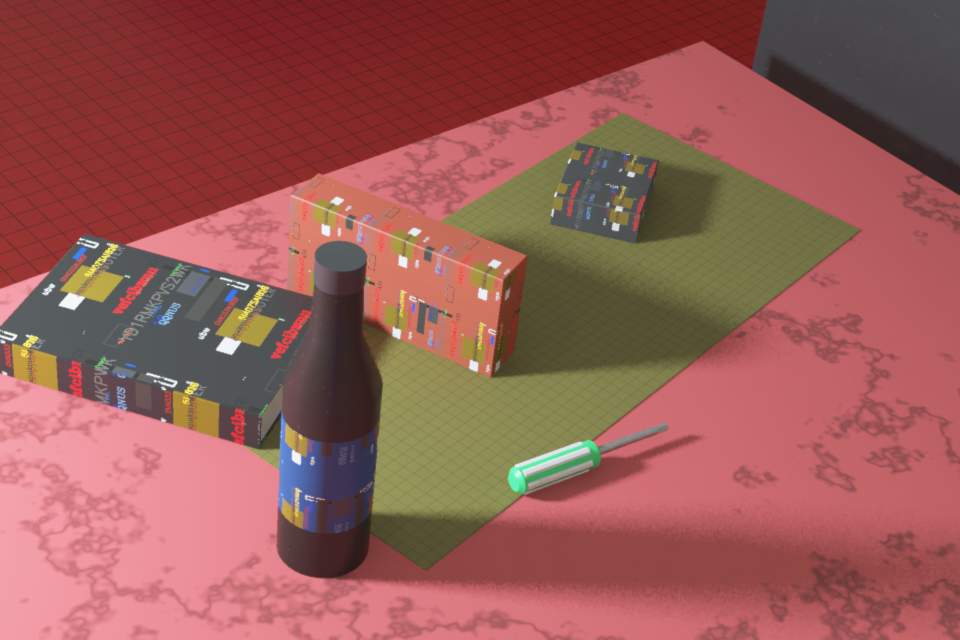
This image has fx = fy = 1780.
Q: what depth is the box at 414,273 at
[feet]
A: I'd say 4.2 ft.
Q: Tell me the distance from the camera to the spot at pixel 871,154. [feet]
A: It's about 5.3 ft away.
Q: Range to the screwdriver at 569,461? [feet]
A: Approximately 4.0 ft.
